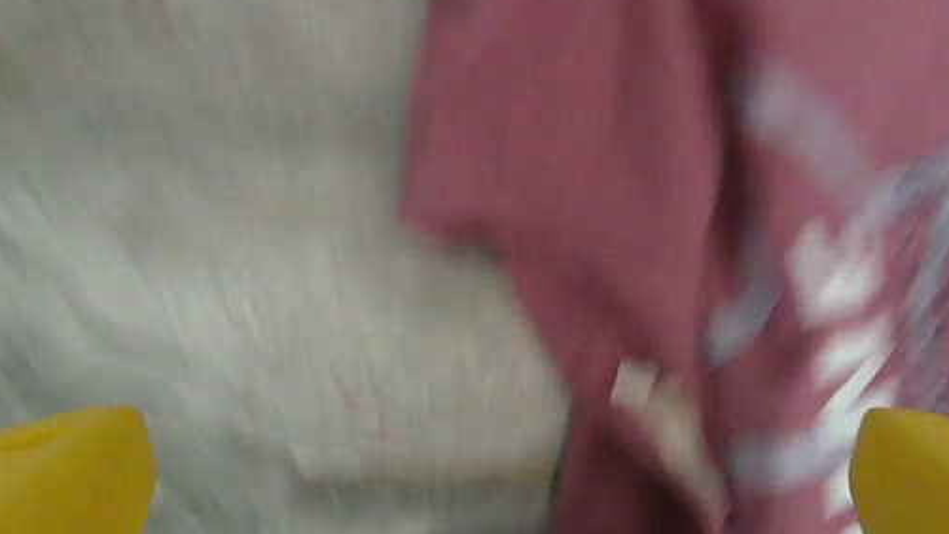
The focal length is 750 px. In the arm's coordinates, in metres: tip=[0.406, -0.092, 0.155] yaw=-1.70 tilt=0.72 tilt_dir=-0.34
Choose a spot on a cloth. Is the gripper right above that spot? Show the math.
Cloth: at (749, 89)
Going straight down, the gripper lands at: (419, 400)
Gap right in the picture ≈ 0.114 m
Gap up in the picture ≈ 0.106 m
Picture right, in the arm's axes = (cos(yaw), sin(yaw)) = (cos(-1.70), sin(-1.70)) = (-0.129, -0.992)
Picture up, in the arm's axes = (-sin(yaw), cos(yaw)) = (0.992, -0.129)
Move = gap right · picture right + gap up · picture up = 0.114 · (-0.129, -0.992) + 0.106 · (0.992, -0.129) = (0.090, -0.127) m
Goal = tip + move = (0.406, -0.092) + (0.090, -0.127) = (0.496, -0.219) m
Length of the move = √(0.090² + (-0.127)²) = 0.156 m
Lined up (within 0.02 m)? 0.156 ≥ 0.02, so no
